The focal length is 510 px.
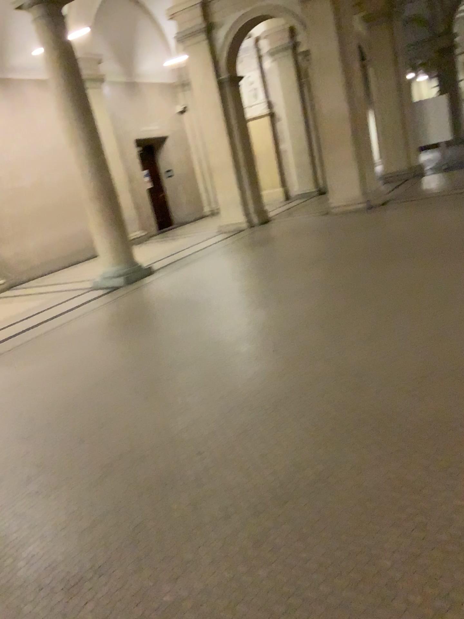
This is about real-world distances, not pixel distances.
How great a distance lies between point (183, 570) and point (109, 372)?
2536 millimetres

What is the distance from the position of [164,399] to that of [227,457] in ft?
3.27

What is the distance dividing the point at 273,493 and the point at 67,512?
988mm

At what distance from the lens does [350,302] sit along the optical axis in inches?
182

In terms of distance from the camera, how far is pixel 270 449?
258 cm

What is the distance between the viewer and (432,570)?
1.67 meters

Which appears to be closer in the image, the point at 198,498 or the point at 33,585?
the point at 33,585

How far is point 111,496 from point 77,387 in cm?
174

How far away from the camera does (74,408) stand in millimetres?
3660

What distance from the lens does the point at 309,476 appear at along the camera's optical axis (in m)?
2.29

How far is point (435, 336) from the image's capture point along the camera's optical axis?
3.50 m

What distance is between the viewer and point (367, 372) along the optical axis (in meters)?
3.19

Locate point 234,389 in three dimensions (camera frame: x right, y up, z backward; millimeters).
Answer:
(24, -570, -3391)

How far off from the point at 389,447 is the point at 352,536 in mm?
588

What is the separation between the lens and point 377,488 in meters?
2.11

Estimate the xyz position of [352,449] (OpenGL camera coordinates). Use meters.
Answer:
(0.57, -0.69, -2.42)

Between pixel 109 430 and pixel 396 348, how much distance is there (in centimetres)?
195

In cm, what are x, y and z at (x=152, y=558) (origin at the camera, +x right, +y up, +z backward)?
(-31, -100, -201)

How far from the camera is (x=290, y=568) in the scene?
1.81m
